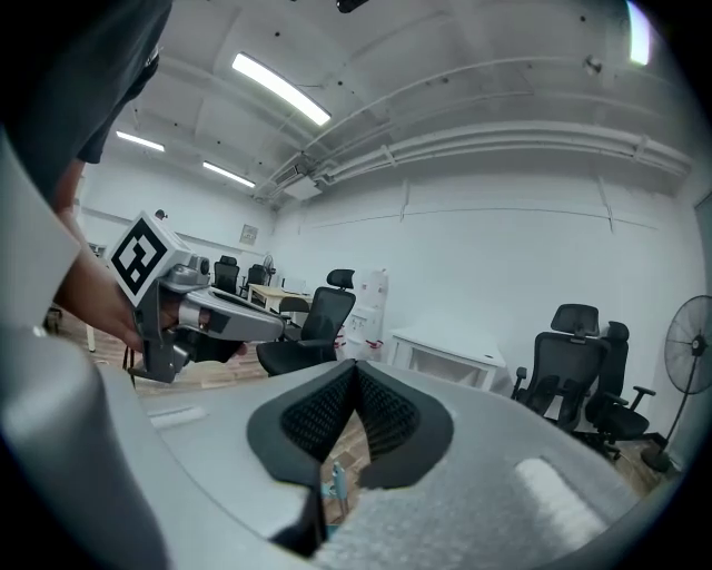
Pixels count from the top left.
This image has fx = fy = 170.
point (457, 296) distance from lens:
145.9 centimetres
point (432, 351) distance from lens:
106.9 centimetres
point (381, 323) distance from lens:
193.5 centimetres
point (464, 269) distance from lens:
145.3 centimetres
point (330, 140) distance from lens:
226.0 centimetres
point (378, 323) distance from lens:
190.0 centimetres
